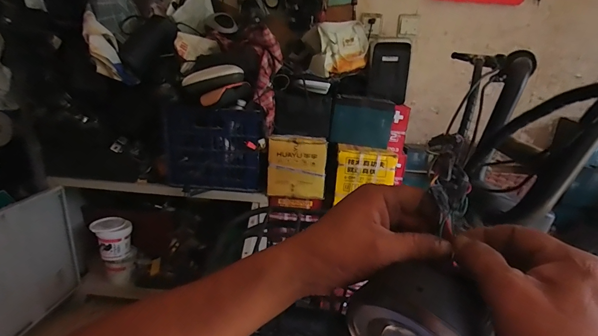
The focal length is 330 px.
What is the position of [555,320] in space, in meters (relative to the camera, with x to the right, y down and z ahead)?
(0.147, 0.088, 0.189)

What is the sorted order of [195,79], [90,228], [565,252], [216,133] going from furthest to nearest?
[90,228]
[216,133]
[195,79]
[565,252]

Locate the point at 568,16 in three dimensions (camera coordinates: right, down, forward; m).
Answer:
(1.120, -0.628, 1.372)

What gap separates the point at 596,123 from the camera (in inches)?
10.10

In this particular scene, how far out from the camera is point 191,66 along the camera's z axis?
1.090 meters

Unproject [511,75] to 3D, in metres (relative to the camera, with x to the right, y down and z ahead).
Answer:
(0.273, -0.119, 0.424)

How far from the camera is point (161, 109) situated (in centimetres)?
104.8

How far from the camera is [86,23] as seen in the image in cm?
101.5

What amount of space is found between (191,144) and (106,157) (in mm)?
365

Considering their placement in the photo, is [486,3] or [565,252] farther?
[486,3]

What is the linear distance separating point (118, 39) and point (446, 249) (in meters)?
1.220

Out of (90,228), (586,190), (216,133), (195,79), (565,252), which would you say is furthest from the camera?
(586,190)

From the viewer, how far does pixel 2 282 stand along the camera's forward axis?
0.979 meters

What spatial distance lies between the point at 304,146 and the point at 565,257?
2.905 ft

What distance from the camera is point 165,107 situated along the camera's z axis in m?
1.047

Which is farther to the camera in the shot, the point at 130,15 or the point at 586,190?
the point at 586,190

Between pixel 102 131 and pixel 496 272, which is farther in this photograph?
pixel 102 131

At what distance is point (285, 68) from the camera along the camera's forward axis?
1258mm

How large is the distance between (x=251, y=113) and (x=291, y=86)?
0.257 meters

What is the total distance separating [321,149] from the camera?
3.524ft

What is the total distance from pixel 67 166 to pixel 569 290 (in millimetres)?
1394

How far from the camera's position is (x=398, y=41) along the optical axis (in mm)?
1257

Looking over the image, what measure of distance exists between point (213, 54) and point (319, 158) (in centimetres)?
52.1
